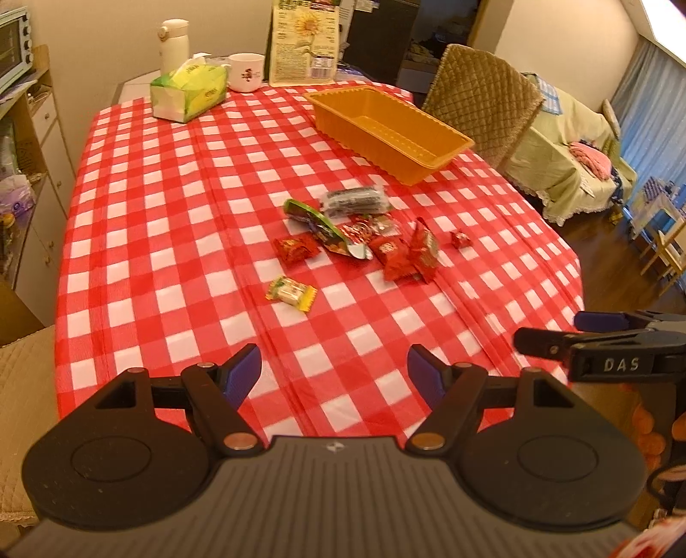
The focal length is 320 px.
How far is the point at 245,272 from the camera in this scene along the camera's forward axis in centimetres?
33.2

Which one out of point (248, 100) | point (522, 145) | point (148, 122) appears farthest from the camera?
point (522, 145)

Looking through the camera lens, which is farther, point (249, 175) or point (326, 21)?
point (326, 21)

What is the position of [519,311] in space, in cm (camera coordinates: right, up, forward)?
(24.9, -5.4, 37.7)

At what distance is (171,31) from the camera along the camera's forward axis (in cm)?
46.7

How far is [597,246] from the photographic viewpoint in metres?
2.10

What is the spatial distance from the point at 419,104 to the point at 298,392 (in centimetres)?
357.2

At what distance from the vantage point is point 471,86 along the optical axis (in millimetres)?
963

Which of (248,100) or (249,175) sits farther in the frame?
(248,100)

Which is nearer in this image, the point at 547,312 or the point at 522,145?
the point at 547,312

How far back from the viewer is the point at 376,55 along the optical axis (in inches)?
43.33

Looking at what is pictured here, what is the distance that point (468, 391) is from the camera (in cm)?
8.0

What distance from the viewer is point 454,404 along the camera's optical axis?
7.3 cm

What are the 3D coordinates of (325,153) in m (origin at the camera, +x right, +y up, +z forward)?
(-0.015, 0.199, 0.512)

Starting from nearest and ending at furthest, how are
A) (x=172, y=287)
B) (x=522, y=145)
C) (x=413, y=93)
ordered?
(x=172, y=287)
(x=522, y=145)
(x=413, y=93)

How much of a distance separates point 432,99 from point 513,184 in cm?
123.8

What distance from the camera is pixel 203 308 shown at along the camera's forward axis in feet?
0.97

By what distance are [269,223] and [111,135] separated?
0.41 m

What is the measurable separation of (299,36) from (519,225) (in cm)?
67.6

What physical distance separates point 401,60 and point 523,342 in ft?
4.52

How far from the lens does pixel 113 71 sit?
35.37 inches

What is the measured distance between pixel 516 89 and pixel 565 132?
2.14 m

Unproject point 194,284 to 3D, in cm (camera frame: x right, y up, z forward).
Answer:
(-14.6, -1.3, 31.0)
